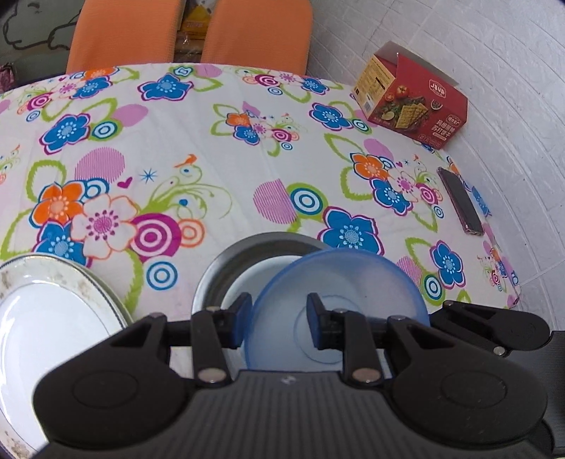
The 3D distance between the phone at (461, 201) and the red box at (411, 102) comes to 22.0 cm.
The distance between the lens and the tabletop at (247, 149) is 31.4 cm.
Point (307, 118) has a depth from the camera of 39.9 cm.
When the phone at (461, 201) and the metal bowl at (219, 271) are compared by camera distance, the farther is the phone.
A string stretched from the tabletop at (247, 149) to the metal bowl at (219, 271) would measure 19.0 cm.
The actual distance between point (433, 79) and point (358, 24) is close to 55.5 cm.
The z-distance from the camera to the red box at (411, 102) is 43.3 cm.
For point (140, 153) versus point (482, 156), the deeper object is point (482, 156).
